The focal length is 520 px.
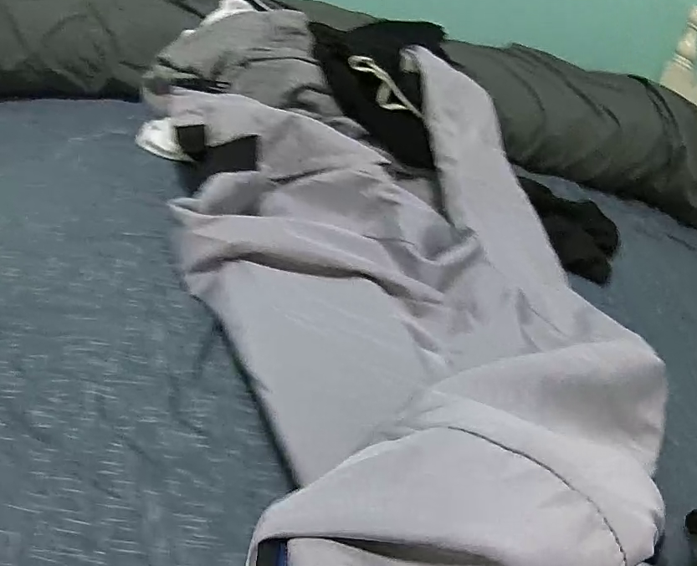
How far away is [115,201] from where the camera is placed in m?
0.499

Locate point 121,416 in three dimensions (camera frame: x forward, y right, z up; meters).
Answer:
(0.294, -0.142, -0.080)

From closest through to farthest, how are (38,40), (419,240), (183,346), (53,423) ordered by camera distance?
(53,423), (183,346), (419,240), (38,40)

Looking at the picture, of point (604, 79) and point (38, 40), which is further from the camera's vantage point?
point (604, 79)

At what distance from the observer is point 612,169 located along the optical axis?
38.31 inches

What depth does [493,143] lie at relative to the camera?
0.637 m

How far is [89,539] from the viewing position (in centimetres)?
22.3

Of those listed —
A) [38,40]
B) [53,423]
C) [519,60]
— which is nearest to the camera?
[53,423]

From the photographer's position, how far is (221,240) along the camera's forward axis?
411 millimetres

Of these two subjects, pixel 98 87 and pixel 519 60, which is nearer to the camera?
pixel 98 87

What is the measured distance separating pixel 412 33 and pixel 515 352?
28.23 inches

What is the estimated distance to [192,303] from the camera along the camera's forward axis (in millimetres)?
400

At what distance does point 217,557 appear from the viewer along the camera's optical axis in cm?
24.2

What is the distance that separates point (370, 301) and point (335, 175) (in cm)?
17.7

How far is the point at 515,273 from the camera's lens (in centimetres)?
51.7

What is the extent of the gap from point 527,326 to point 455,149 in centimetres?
24.2

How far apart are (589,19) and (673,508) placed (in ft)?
3.931

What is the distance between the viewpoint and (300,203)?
0.506m

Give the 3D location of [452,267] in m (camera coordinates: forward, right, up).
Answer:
(0.481, 0.097, 0.017)

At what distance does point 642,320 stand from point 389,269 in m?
0.397

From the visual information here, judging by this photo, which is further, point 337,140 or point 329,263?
point 337,140

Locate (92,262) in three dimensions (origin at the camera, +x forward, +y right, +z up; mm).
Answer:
(409, -217, 26)

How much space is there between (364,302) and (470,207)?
0.229 metres
